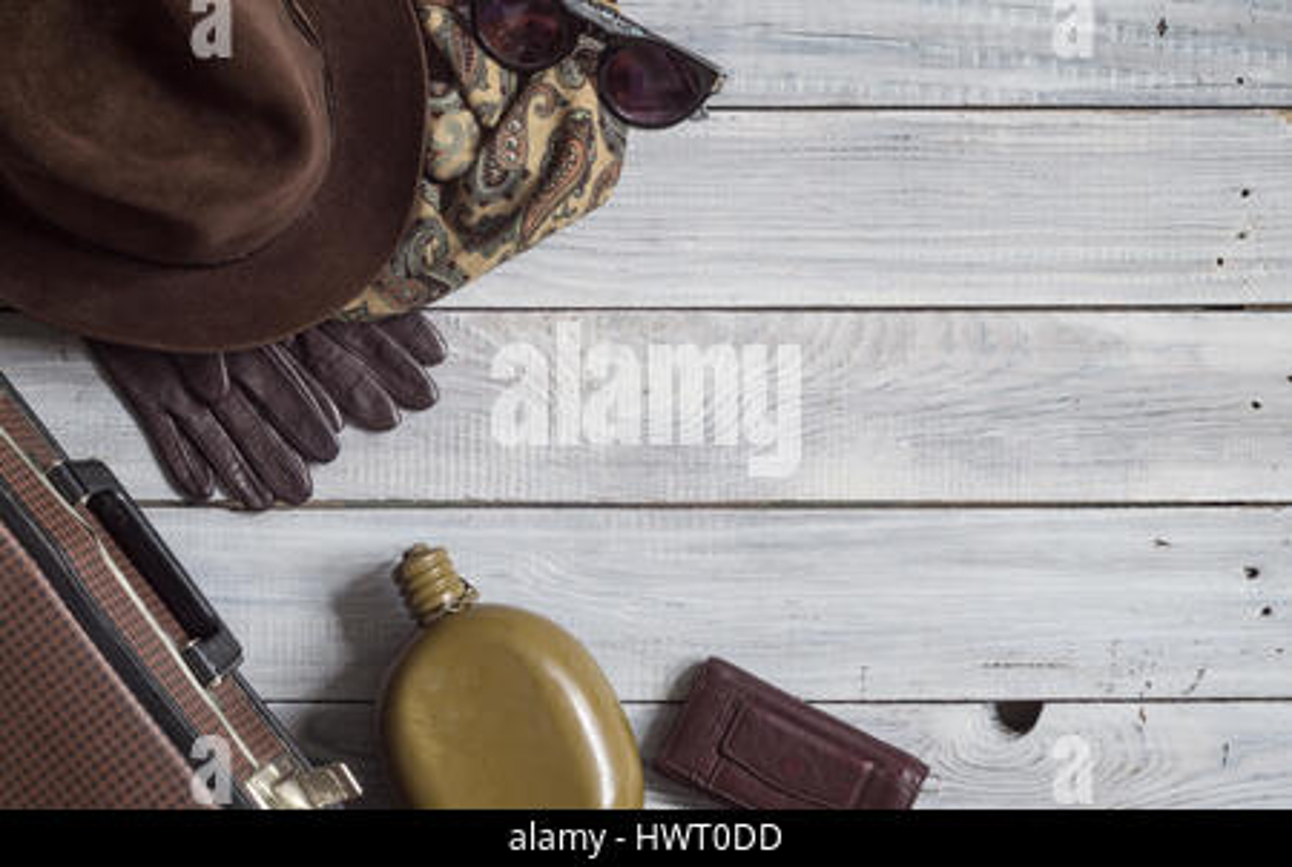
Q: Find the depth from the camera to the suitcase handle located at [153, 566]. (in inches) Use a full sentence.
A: The suitcase handle located at [153, 566] is at a depth of 37.8 inches.
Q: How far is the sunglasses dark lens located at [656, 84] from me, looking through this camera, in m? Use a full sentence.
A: Looking through the camera, the sunglasses dark lens located at [656, 84] is about 0.974 metres away.
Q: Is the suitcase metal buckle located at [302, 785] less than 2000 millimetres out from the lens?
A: yep
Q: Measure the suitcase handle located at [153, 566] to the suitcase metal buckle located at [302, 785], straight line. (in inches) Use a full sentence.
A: Between the suitcase handle located at [153, 566] and the suitcase metal buckle located at [302, 785], the distance is 4.9 inches.
